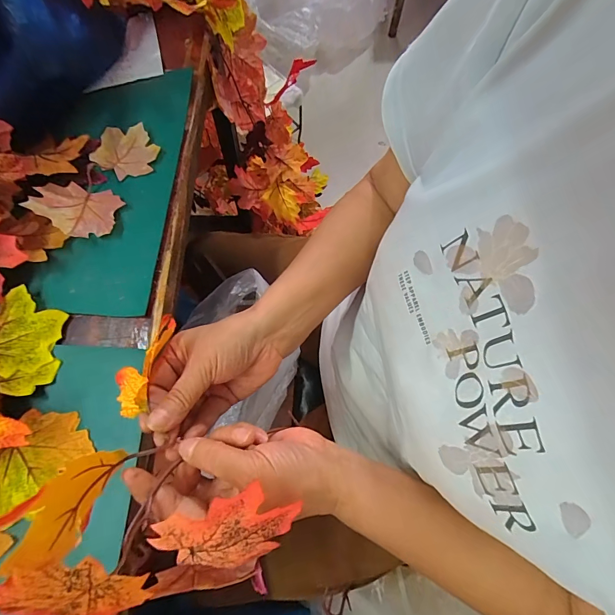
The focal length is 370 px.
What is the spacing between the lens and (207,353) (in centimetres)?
27.3

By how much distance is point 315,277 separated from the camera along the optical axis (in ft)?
1.080

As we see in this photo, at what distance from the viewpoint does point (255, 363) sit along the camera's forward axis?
0.298m

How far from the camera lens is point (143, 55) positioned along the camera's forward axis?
0.470 meters

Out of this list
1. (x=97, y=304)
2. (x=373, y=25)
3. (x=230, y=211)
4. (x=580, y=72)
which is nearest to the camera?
(x=580, y=72)

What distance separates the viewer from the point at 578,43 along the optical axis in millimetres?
174

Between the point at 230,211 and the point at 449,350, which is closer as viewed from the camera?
the point at 449,350

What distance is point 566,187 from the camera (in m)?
0.182

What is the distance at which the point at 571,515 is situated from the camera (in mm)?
190

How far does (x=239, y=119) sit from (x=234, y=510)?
1.956ft

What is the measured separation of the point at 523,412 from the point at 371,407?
18.1 cm

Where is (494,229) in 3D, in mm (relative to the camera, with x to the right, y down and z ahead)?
(105, -44, 216)

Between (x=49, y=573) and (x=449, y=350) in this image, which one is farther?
(x=449, y=350)

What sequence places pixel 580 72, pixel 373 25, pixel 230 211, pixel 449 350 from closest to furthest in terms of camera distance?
pixel 580 72, pixel 449 350, pixel 230 211, pixel 373 25

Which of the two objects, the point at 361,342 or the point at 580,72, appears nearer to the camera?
the point at 580,72

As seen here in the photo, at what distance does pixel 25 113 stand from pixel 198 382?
1.232ft

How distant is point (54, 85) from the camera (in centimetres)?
40.2

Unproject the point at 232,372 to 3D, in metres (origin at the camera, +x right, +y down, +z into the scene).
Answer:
(-0.059, 0.050, 0.282)

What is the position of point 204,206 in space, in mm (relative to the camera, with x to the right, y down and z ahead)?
(-293, -285, 1026)

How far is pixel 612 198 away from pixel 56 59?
519 millimetres

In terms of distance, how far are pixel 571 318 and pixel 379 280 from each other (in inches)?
5.84

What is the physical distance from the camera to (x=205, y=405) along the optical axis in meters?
0.301

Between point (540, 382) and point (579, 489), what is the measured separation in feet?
0.167
